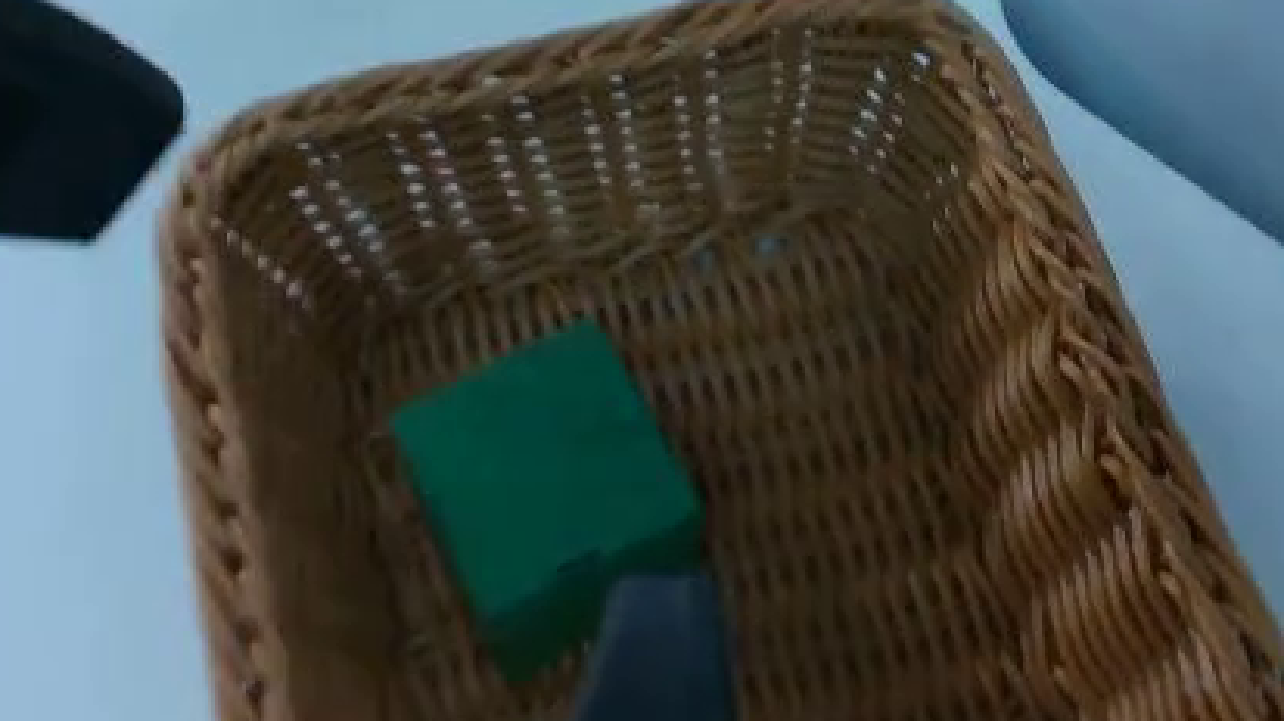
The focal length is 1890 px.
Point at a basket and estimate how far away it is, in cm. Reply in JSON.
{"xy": [1002, 632], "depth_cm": 41.4}
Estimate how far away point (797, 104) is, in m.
0.44
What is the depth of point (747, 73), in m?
0.43
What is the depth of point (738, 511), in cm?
42.9
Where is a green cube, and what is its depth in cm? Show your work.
Position in the image: (554, 489)
Edges: (445, 551), (664, 441)
Apparent size = √((664 − 445)² + (551 − 441)²) = 245 px
Real size ≈ 4.9 cm
Depth = focal length × real size ÷ apparent size = 1890 × 4.9 ÷ 245 = 37.8 cm
